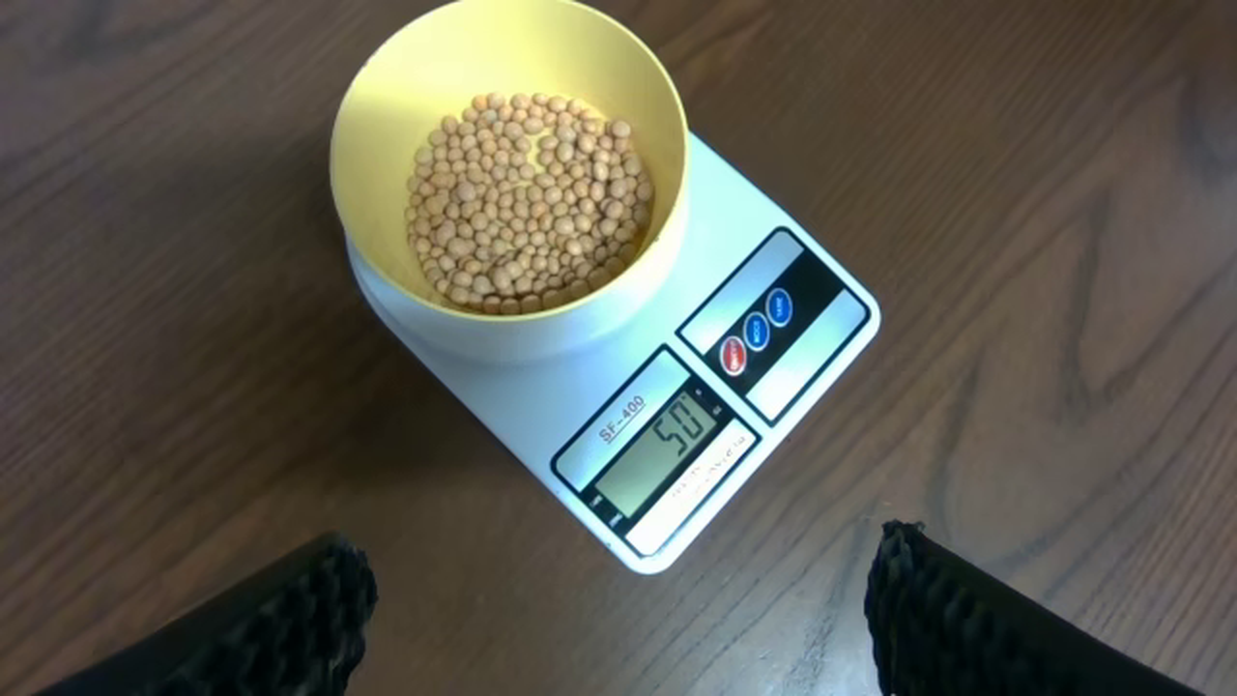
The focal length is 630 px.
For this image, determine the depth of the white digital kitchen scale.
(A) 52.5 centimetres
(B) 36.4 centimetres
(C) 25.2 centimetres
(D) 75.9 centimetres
C

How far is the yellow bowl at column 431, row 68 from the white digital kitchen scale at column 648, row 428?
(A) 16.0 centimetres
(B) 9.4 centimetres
A

